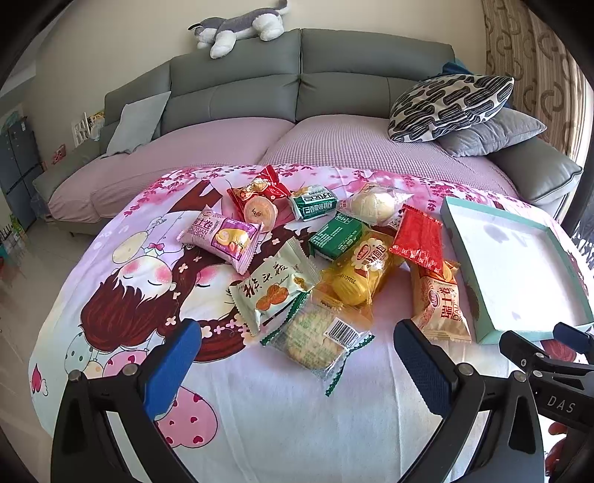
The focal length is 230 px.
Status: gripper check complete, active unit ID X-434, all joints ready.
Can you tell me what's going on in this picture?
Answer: Various wrapped snacks and an open, shallow box sit on a cartoon-print cloth in front of a sofa, with dark gripper jaws reaching in from the bottom edge.
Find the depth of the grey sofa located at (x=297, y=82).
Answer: 83.2 cm
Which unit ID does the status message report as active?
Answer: The active unit ID is X-434.
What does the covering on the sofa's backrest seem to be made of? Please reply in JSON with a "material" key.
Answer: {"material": "leather or faux leather"}
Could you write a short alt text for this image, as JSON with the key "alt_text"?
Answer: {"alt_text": "Packaged snacks on a cartoon-print cloth in a living room, seen past black gripper jaws"}
